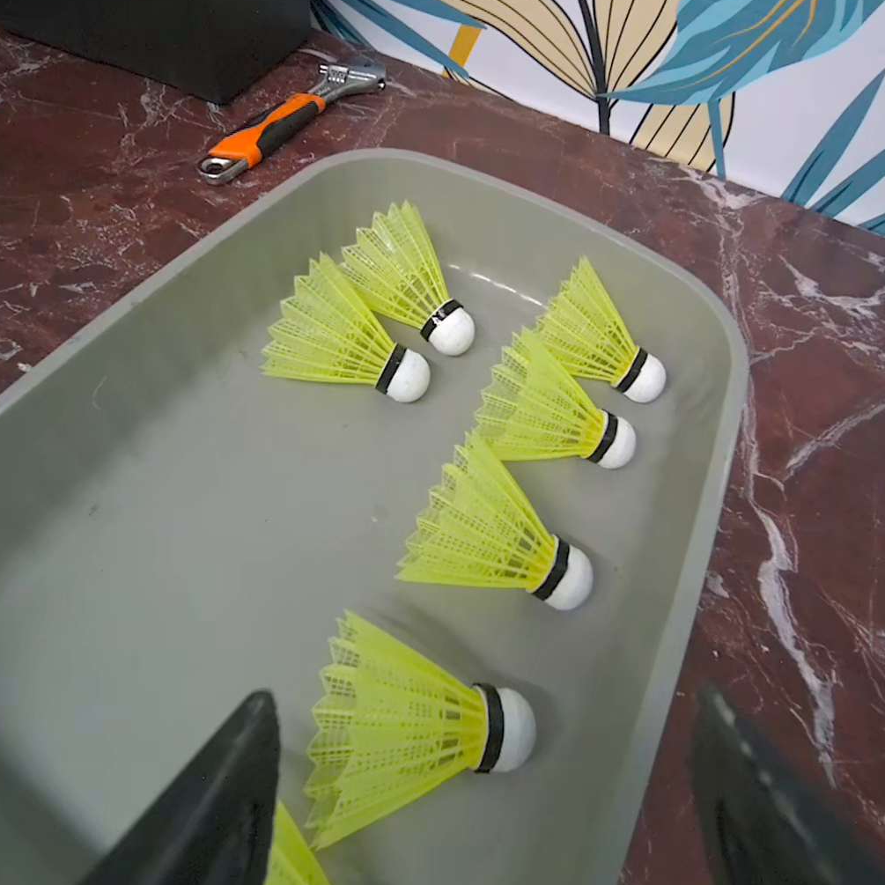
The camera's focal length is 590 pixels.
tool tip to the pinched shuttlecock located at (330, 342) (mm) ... 223
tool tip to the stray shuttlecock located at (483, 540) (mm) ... 140
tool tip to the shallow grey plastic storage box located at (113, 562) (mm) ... 222
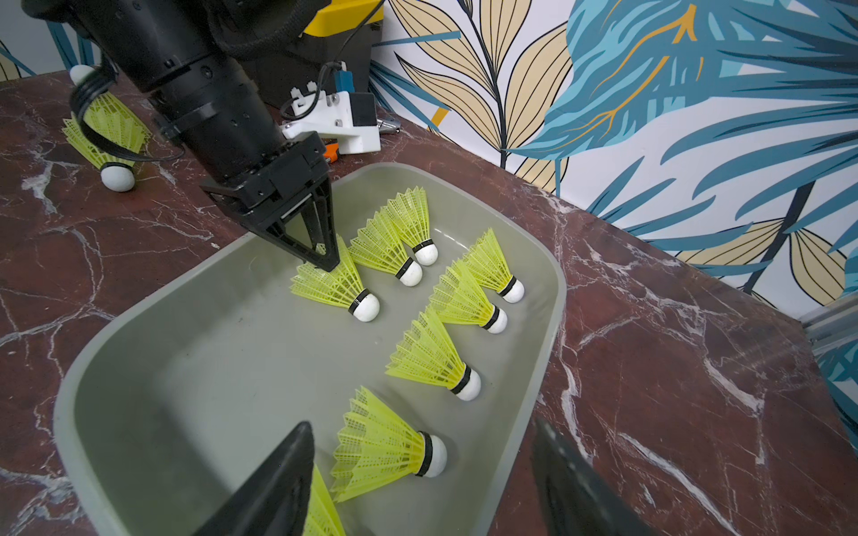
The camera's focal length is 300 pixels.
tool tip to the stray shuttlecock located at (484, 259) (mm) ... 242
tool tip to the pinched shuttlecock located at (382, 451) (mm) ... 119
